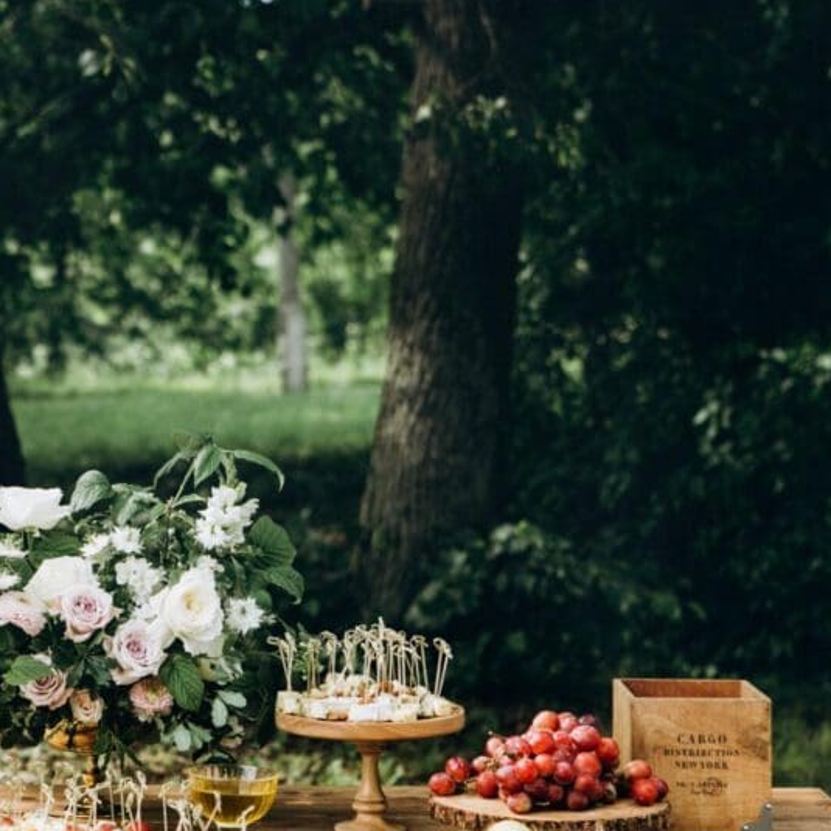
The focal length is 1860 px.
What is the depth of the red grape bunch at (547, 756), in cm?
266.2
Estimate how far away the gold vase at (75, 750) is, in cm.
276.2
